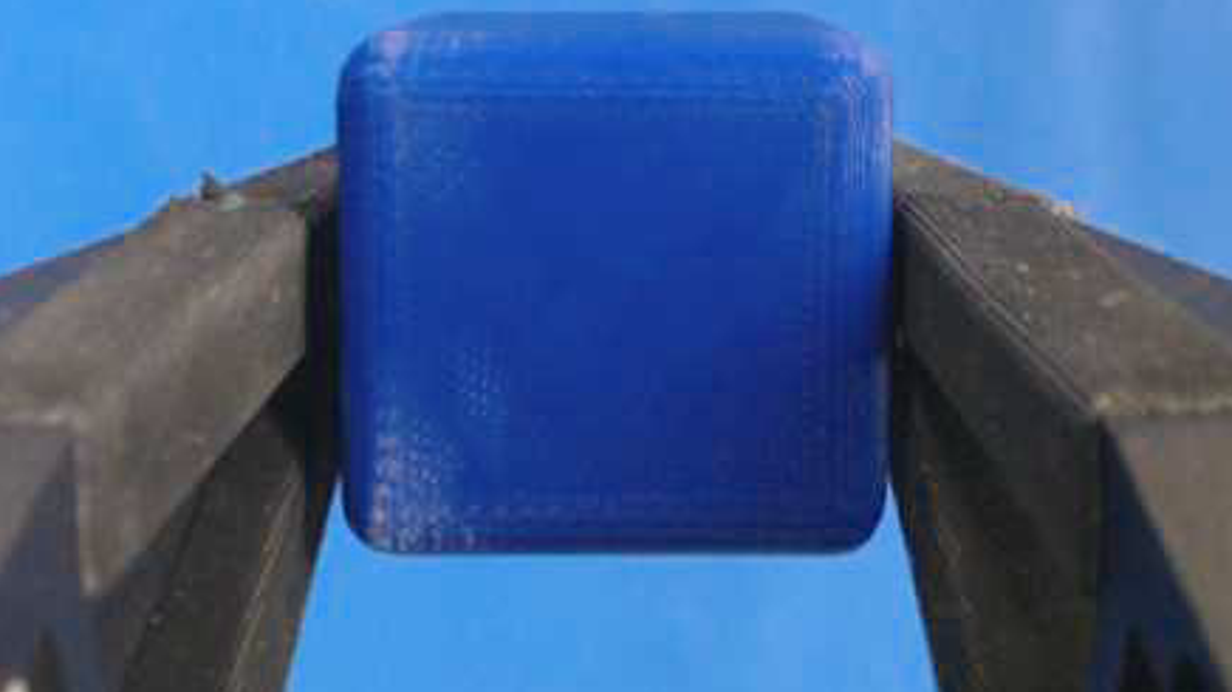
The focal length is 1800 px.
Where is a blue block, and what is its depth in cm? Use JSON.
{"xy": [614, 281], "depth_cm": 13.2}
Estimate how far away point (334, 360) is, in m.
0.145
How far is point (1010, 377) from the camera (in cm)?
11.0
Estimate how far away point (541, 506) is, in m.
0.133
